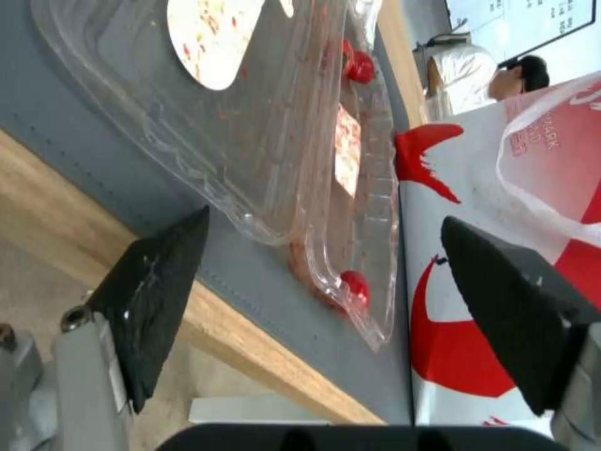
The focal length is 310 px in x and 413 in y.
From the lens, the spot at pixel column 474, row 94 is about 212 cm away.
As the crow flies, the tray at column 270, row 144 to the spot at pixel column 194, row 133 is 5 cm.
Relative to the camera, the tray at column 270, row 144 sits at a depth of 17 cm.
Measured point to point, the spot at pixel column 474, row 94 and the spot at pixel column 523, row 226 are 224 cm apart.
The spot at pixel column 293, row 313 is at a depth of 17 cm.
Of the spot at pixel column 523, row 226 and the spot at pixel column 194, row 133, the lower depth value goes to the spot at pixel column 194, row 133.
